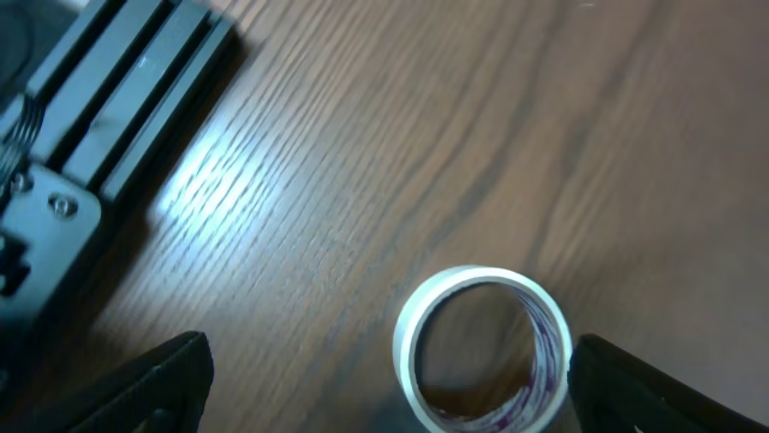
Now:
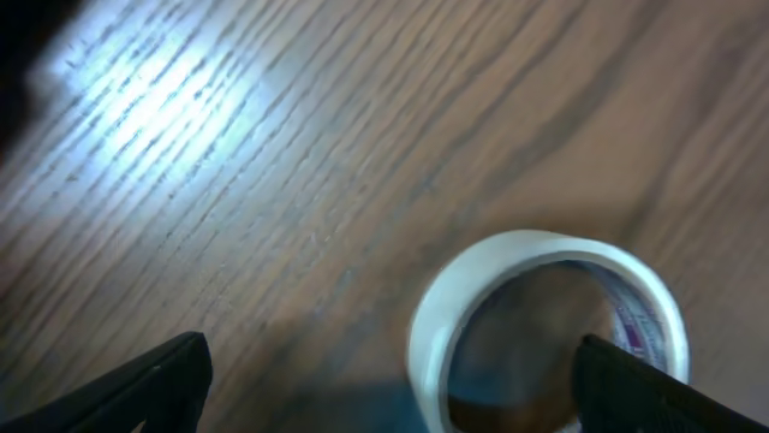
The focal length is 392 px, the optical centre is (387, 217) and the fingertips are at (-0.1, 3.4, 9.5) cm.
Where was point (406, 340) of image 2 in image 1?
[391, 349]
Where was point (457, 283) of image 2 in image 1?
[415, 304]
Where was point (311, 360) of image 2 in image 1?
[329, 369]
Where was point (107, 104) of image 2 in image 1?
[192, 222]
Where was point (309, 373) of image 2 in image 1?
[329, 379]
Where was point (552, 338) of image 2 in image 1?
[489, 338]
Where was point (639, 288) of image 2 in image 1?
[534, 300]
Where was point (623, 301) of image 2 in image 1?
[532, 310]
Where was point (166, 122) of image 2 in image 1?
[227, 228]
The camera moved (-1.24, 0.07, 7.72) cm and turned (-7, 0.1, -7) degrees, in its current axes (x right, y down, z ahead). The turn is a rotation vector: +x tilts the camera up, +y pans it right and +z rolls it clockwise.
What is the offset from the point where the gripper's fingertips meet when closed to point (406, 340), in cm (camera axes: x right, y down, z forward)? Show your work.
In image 1: (391, 349)
Lens distortion: small
Corrected for the turn = (391, 349) rotated by (7, -0.1, 7) degrees = (377, 297)
Disparity in y = 297 − 340 = -43 px
Pixels from centre = 297 − 217 = 80 px
Depth = (focal length × move down − pixels from centre × move ahead) ÷ disparity = (392 × 0.07 − 80 × 7.72) ÷ (-43) = (27.44 − 617.6) ÷ (-43) = -590.16 ÷ (-43) = 13.7 cm
Right of the camera = (x − centre x) × depth ÷ focal length = (406 − 387) × 13.7 ÷ 392 = 0.7 cm
Down from the camera = (y − centre y) × depth ÷ focal length = (340 − 217) × 13.7 ÷ 392 = 4.3 cm
Offset = (right, down, depth) − fingertips = (0.7, 4.3, 13.7) − (-0.1, 3.4, 9.5) = (0.8, 0.9, 4.2) cm
Is that point where the fingertips would close? no
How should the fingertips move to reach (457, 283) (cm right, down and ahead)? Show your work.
In image 1: (415, 304)
Lens distortion: small
Corrected for the turn = (415, 304) rotated by (7, -0.1, 7) degrees = (406, 258)
Disparity in x = 406 − 457 = -51 px
Pixels from centre = 406 − 387 = 19 px
Depth = (focal length × move right − pixels from centre × move ahead) ÷ disparity = (392 × (-1.24) − 19 × 7.72) ÷ (-51) = (-486.08 − 146.68) ÷ (-51) = -632.76 ÷ (-51) = 12.4 cm
Right of the camera = (x − centre x) × depth ÷ focal length = (457 − 387) × 12.4 ÷ 392 = 2.2 cm
Down from the camera = (y − centre y) × depth ÷ focal length = (283 − 217) × 12.4 ÷ 392 = 2.1 cm
Offset = (right, down, depth) − fingertips = (2.2, 2.1, 12.4) − (-0.1, 3.4, 9.5) = (2.3, -1.3, 2.9) cm
Is that point where the fingertips would close? no
